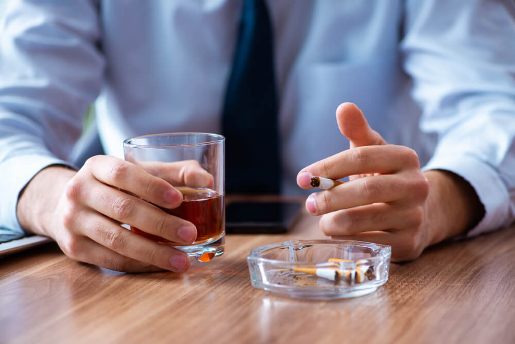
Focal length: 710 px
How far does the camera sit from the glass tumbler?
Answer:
55.8 cm
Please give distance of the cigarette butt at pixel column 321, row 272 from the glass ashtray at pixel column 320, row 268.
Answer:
0.4 cm
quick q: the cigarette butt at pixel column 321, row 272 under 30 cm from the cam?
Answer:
no
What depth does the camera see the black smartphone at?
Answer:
72.1 cm
